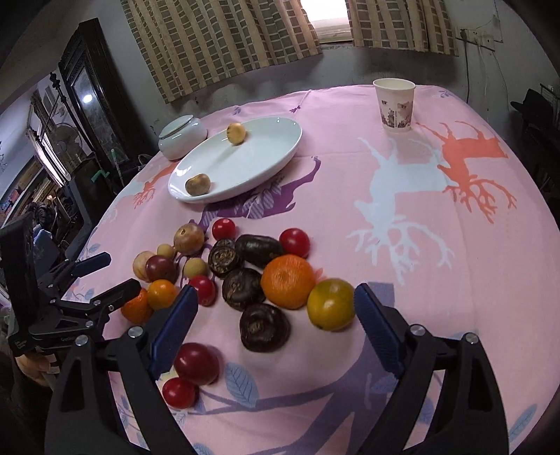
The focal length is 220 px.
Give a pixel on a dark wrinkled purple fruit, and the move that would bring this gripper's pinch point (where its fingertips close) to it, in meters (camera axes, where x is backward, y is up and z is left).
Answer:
(264, 327), offset (-0.027, -0.041, 0.011)

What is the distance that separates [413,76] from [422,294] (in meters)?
1.048

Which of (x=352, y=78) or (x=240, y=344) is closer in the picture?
(x=240, y=344)

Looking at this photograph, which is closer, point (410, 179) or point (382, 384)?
point (382, 384)

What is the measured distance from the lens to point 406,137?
0.917 ft

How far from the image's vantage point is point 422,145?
0.827 feet

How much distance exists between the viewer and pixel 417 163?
0.235 metres

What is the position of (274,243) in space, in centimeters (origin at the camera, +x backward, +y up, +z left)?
(-19.0, -1.3, 0.2)

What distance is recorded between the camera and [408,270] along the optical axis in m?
0.161

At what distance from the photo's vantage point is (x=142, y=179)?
1.644 feet

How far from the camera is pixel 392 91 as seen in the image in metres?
0.239

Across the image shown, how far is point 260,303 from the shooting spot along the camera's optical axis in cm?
17.1

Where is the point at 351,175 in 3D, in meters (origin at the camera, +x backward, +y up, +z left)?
(-0.263, 0.069, -0.097)

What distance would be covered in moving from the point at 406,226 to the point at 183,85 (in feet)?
3.925

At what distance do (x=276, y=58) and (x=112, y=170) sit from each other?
150.4 cm

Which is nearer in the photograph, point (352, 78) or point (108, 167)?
point (352, 78)

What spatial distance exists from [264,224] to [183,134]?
0.381 meters

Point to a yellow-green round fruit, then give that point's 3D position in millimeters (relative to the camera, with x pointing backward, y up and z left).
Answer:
[331,303], at (-140, -52, -37)

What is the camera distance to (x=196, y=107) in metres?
1.105
